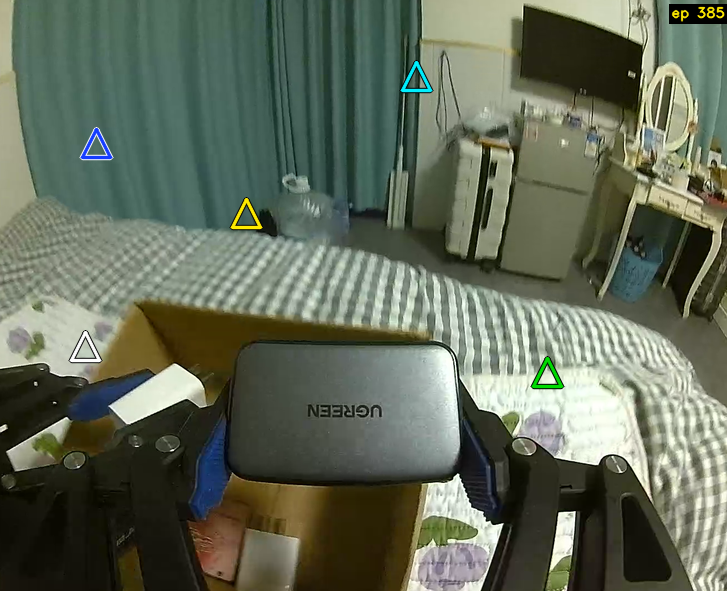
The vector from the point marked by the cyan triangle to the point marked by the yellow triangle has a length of 1274 mm.
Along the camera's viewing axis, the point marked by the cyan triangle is 1615 mm out.
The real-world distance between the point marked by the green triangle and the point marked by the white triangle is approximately 505 mm.
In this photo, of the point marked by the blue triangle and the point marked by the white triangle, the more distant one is the point marked by the blue triangle.
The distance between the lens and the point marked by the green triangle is 278 mm.
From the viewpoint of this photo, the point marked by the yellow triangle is 1894 mm away.
